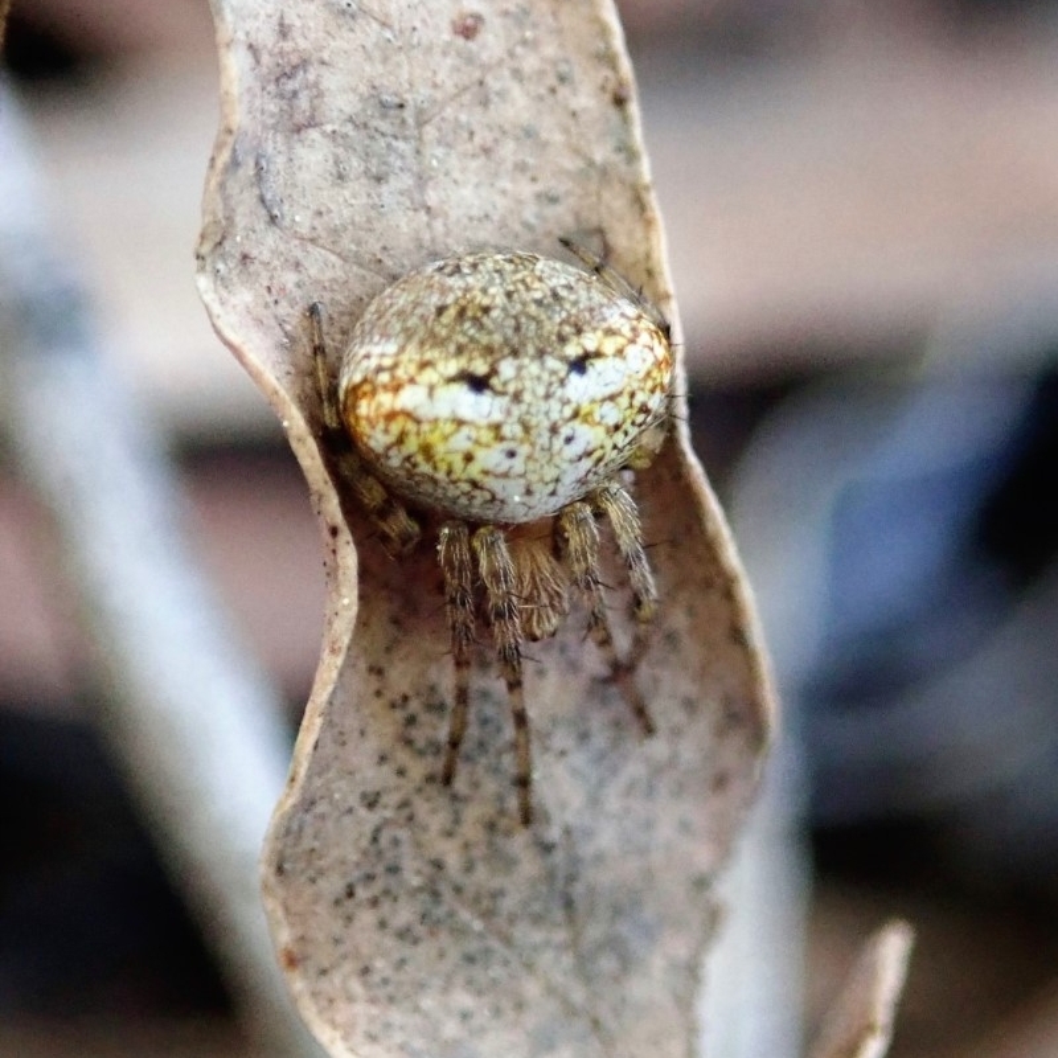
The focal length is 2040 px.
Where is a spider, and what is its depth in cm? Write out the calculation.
Location: (507, 450)
Edge pixels: (479, 255), (530, 819)
Apparent size = √((530 − 479)² + (819 − 255)²) = 566 px
True size ≈ 1.2 cm
Depth = focal length × true size ÷ apparent size = 2040 × 1.2 ÷ 566 = 4.3 cm
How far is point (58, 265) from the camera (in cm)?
5.7
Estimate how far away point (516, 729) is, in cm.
4.1
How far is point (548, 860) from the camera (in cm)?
4.1
